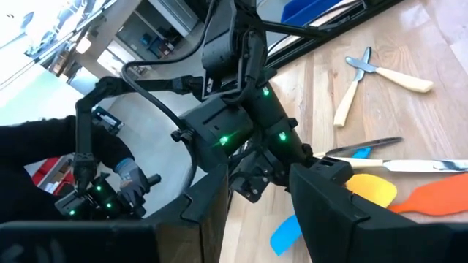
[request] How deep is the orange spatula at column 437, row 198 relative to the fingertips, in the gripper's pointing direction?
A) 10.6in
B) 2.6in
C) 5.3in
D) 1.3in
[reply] C) 5.3in
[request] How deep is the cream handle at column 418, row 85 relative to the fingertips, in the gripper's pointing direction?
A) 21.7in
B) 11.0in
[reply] B) 11.0in
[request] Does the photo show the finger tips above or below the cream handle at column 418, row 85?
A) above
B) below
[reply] B) below
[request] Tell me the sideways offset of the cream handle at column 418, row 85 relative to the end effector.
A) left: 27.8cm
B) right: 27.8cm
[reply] B) right: 27.8cm
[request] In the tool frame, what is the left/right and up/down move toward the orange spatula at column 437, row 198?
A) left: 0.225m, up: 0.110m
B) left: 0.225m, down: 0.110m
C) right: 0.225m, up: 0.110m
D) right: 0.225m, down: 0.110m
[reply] D) right: 0.225m, down: 0.110m
